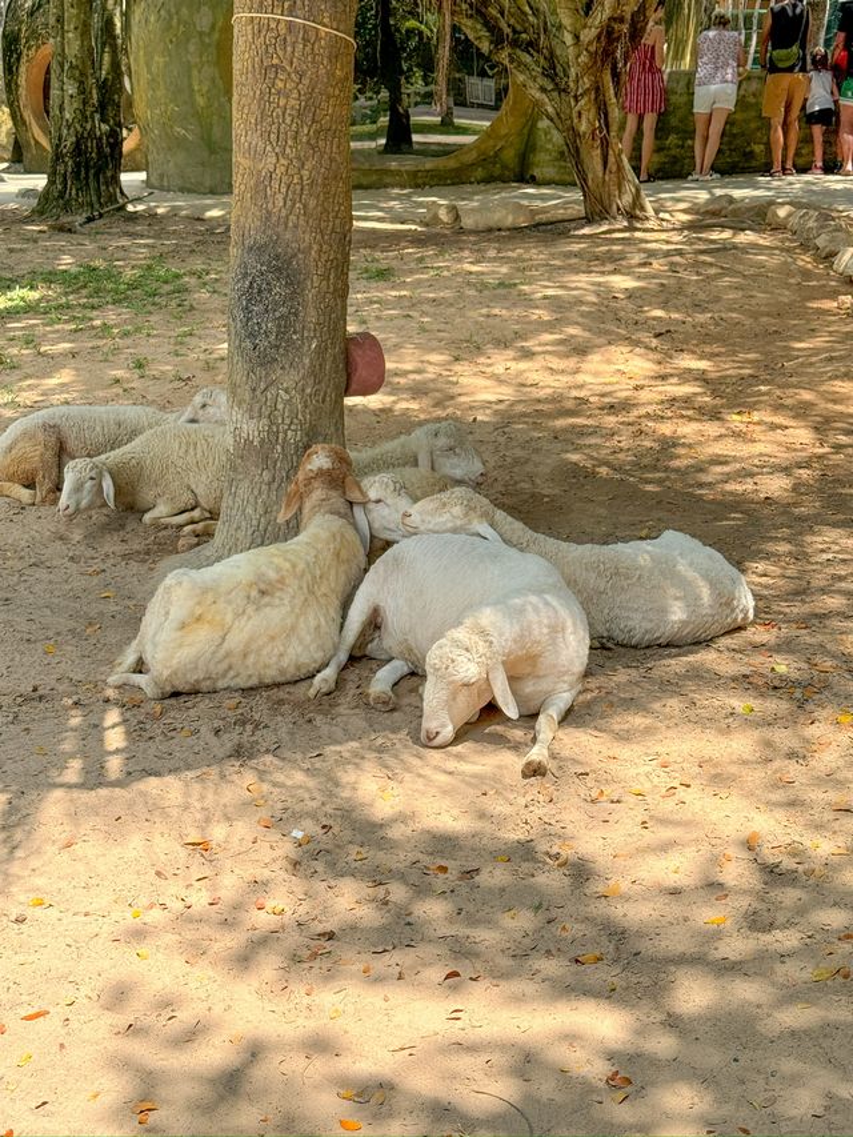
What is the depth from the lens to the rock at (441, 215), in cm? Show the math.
Edge pixels: (425, 219), (460, 219)
Real size across the line of sight ≈ 35.5 cm
Size in pixels = 460 - 425 = 35 px
Focal length ≈ 1360 px
Depth = focal length × real size / size in pixels = 1360 × 35.5 / 35 = 1379.4 cm
